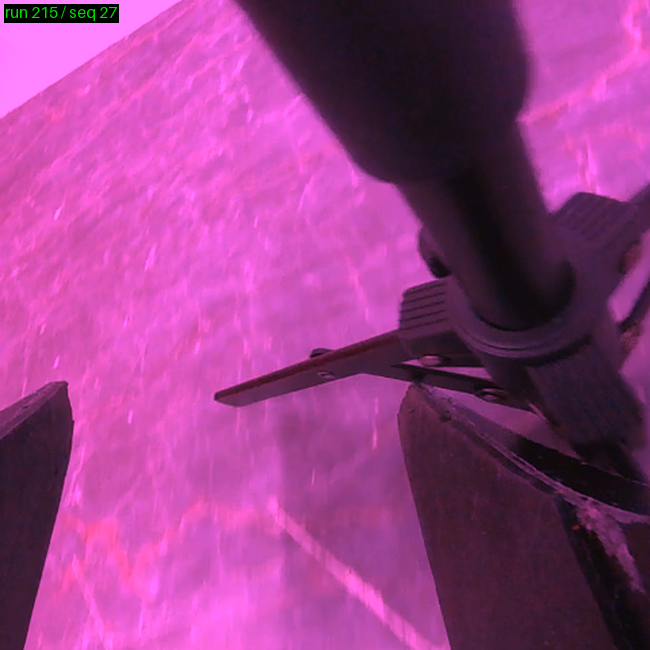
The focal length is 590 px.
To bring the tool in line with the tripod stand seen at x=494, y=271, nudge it right.
